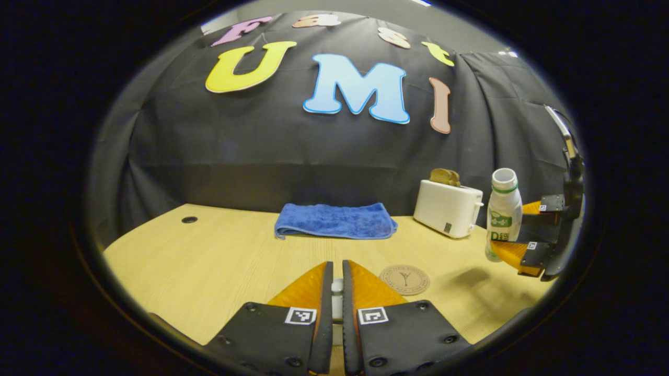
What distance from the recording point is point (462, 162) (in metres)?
0.597

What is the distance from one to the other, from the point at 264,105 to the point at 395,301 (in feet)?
2.031

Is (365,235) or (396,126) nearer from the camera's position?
(365,235)

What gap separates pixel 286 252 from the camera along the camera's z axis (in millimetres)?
328

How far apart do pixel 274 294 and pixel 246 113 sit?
22.89 inches

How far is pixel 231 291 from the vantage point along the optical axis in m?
0.173

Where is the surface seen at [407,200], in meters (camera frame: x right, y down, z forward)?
(0.283, 0.044, 0.603)

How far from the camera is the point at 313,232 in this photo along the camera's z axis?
41.6 cm

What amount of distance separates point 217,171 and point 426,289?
0.686 m

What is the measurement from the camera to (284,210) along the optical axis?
520 millimetres

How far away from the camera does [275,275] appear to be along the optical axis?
243 millimetres

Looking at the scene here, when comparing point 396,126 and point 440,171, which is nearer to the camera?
point 440,171

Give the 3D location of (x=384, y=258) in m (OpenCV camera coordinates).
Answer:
(0.111, 0.172, 0.329)

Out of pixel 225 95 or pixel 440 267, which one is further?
pixel 225 95

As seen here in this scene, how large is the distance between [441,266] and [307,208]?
0.433m

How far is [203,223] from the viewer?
37.4 cm

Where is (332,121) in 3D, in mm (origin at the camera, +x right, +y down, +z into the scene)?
(-8, -259, 504)

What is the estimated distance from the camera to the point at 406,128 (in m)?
0.535

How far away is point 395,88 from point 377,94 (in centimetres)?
9.3

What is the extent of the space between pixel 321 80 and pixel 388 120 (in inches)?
11.54

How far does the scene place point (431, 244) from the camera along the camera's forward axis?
0.382 meters
